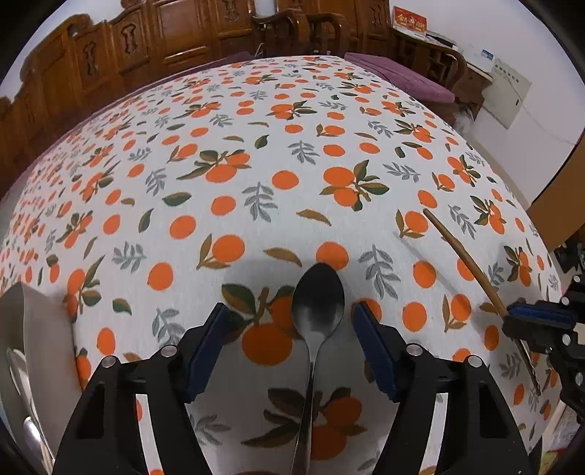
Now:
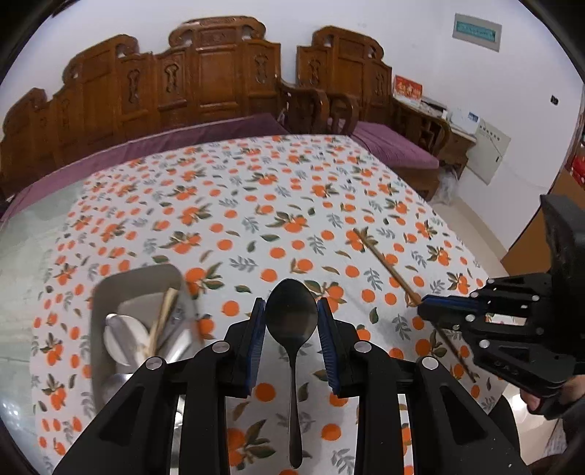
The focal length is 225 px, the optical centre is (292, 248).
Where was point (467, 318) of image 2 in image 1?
moved
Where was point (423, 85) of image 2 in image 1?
[427, 18]
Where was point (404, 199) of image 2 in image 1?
[423, 123]
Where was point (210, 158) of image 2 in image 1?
[145, 103]
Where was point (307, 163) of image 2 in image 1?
[272, 82]
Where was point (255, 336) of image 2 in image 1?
on the gripper
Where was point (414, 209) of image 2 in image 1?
[440, 138]
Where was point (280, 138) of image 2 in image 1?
[242, 63]
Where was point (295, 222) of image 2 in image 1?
[229, 163]
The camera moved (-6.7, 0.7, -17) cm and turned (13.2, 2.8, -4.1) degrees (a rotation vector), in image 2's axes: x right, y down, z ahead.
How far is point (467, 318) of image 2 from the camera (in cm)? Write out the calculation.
Same point in image 1: it moved, so can't triangulate
Depth ≈ 12.1 cm
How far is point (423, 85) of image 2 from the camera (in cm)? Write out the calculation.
Same point in image 1: (427, 18)
Lens distortion: too large to triangulate
Depth ≈ 119.3 cm
